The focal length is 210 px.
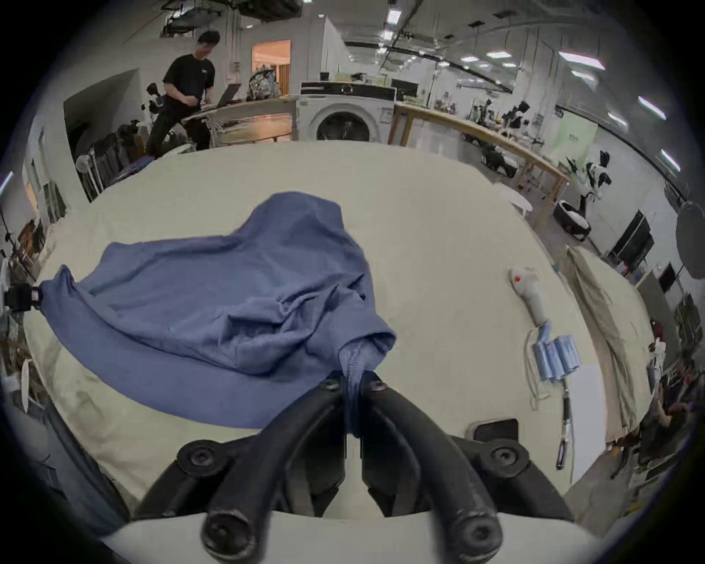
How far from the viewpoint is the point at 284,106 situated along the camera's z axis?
1.069 meters

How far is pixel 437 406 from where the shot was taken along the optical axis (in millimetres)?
206

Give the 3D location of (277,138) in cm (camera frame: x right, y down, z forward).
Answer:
(-58.1, -111.4, 131.4)

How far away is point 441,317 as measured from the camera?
0.282 m

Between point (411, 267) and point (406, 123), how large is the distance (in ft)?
4.299

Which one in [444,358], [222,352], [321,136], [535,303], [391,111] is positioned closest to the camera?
[222,352]

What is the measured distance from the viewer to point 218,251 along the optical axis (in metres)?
0.282

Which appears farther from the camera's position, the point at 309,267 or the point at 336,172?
the point at 336,172

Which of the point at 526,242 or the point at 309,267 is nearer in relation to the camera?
the point at 309,267

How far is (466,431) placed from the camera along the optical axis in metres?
0.183

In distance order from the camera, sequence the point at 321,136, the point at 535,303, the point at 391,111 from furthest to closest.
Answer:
the point at 321,136 > the point at 391,111 > the point at 535,303

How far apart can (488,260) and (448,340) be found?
0.738ft

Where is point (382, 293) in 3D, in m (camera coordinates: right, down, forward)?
(0.044, 0.016, 0.300)

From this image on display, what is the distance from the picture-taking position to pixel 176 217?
37.6 cm

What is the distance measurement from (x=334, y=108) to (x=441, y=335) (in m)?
1.380

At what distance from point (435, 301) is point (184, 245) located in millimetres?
399

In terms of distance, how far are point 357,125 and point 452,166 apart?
75.6 cm

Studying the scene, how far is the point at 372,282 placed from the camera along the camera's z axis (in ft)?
0.976

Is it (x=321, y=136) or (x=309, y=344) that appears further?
(x=321, y=136)

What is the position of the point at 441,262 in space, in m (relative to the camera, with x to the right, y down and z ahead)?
(0.159, -0.035, 0.351)

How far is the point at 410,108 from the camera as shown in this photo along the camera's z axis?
0.979 m

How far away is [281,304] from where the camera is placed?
208 millimetres

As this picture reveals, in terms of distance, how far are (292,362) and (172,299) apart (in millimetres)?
190
